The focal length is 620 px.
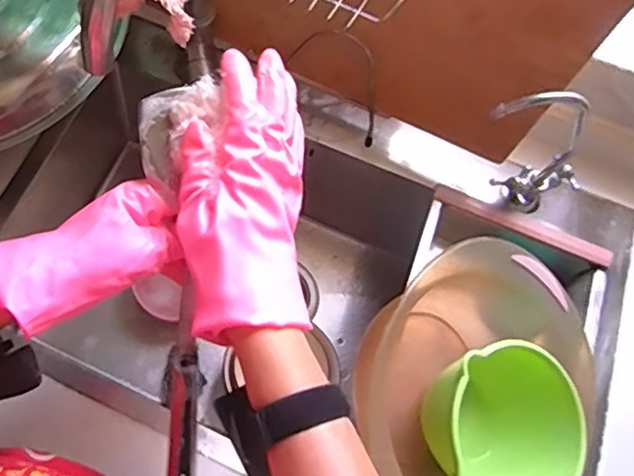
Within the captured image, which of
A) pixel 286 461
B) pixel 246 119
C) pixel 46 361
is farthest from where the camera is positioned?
pixel 46 361

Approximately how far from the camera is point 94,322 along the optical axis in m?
0.824

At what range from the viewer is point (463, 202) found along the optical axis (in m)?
0.758

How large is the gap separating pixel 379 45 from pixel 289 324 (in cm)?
37.3

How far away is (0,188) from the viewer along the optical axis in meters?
0.662

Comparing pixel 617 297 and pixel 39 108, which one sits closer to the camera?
pixel 39 108

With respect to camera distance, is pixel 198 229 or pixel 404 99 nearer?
pixel 198 229

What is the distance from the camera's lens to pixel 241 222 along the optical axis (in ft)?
1.367

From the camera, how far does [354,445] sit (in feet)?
1.293

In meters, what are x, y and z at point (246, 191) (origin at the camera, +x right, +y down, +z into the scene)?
(-0.050, -0.033, 0.421)

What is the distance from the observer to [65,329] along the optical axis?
813 millimetres

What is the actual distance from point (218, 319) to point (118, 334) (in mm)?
475

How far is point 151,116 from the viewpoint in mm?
432

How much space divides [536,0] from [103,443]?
602 millimetres

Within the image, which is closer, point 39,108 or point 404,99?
point 39,108

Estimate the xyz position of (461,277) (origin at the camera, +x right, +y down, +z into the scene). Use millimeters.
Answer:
(137, 35, 659)

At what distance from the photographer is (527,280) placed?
68.9cm

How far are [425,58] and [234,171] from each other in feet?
1.077

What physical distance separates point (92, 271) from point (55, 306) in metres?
0.034

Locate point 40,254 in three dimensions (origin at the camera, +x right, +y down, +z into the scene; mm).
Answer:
(-189, 12, 399)

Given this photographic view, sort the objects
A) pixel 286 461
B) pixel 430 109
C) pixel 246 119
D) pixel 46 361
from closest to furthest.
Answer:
pixel 286 461 < pixel 246 119 < pixel 46 361 < pixel 430 109

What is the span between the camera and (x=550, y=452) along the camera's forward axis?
693 millimetres

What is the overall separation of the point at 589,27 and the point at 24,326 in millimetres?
539
